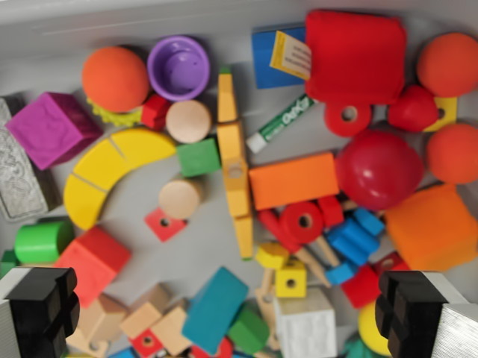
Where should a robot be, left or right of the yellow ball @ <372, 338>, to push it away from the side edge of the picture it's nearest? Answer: right
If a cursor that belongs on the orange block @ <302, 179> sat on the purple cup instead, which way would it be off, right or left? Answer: left
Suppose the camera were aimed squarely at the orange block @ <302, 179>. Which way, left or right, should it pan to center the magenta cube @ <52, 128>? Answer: left
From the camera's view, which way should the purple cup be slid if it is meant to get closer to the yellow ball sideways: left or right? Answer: right
